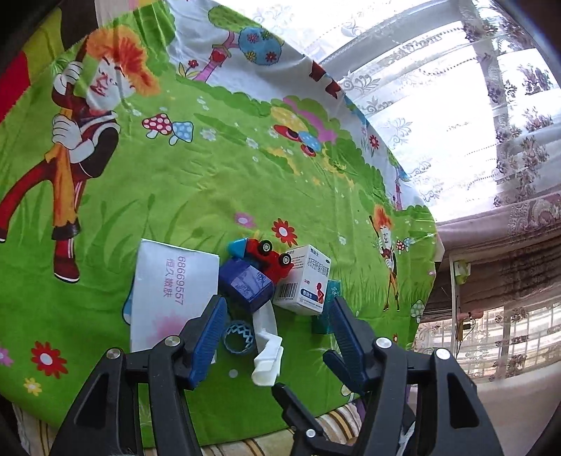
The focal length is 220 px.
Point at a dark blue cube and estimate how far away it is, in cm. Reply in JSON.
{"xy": [245, 284], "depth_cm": 17.4}
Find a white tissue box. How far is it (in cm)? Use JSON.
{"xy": [168, 290], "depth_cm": 13.5}
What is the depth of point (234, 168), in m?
0.24
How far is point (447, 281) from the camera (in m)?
1.30
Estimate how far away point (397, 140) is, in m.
0.55
